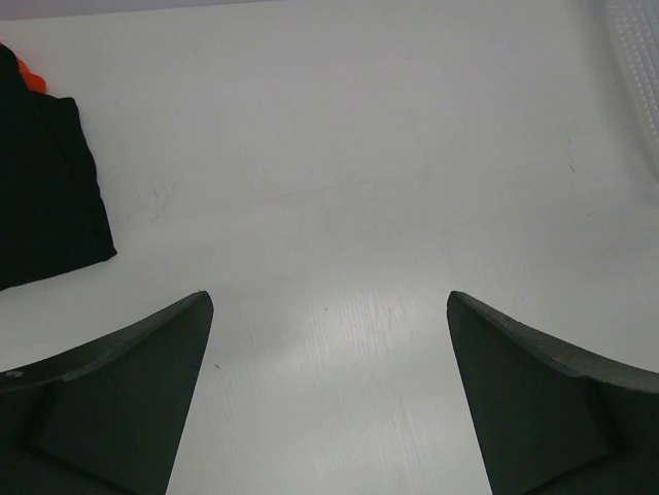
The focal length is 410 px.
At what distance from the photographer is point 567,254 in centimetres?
54.0

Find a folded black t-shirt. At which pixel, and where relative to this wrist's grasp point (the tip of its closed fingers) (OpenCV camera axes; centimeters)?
(46, 186), offset (-27.3, -8.2, 23.6)

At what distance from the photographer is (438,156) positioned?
1.724 feet

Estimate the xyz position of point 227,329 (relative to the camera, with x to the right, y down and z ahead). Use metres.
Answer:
(-0.116, 0.084, 0.448)

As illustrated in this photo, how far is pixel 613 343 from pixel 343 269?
379 mm

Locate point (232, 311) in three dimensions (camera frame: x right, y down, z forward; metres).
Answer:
(-0.111, 0.065, 0.452)

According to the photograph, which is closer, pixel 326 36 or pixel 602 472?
pixel 602 472

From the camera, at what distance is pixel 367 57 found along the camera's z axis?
1.730 ft

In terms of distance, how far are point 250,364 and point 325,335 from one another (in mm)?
90

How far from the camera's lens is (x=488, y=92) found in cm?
55.4

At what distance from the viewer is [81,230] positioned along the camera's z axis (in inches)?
15.97

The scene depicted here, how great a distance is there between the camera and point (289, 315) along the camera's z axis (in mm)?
463

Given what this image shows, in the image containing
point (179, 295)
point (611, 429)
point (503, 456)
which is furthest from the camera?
point (179, 295)

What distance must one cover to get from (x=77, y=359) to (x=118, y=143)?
1.446ft

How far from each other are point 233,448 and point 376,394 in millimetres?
168

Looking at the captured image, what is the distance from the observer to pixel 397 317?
48.5cm

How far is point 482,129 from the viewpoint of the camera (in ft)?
1.783

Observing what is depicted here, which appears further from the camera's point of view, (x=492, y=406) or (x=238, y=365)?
(x=238, y=365)
